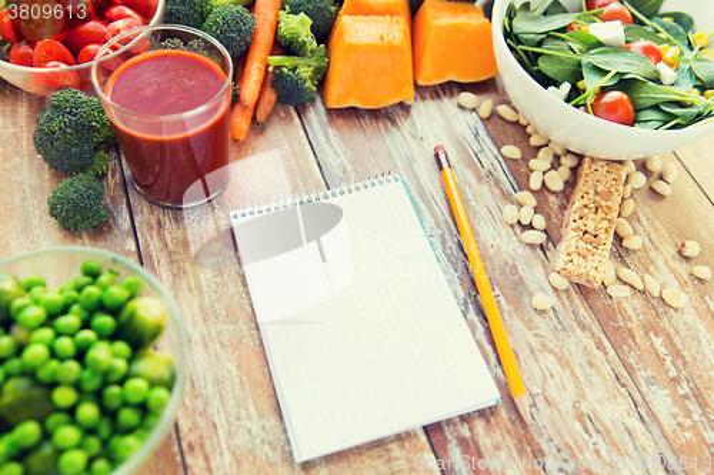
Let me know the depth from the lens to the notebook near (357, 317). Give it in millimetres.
426 millimetres
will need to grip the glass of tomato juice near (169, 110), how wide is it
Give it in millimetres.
75 millimetres
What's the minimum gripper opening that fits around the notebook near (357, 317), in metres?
0.156 metres
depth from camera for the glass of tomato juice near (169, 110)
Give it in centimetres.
41.3 centimetres
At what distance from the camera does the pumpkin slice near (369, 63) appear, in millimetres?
506 millimetres
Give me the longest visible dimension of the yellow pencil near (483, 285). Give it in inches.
7.2 inches
